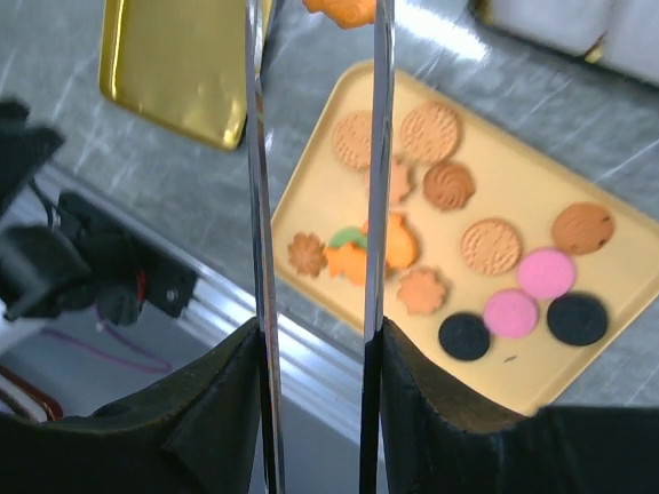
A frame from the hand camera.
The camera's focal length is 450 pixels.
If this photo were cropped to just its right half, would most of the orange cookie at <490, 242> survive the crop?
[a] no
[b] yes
[b] yes
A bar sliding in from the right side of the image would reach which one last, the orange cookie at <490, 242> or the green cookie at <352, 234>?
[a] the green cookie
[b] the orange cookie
[a] the green cookie
